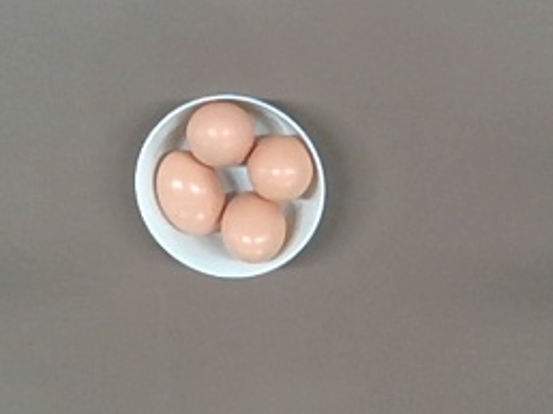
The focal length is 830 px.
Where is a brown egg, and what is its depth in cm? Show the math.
Pixel: (253, 222)
Edges: (253, 194), (253, 262)
Apparent span = 262 - 194 = 68 px
Real span ≈ 4.4 cm
Distance = focal length * real span / apparent span = 830 * 4.4 / 68 = 53.7 cm
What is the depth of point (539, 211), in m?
0.565
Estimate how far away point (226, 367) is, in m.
0.613
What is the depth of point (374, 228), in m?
0.574
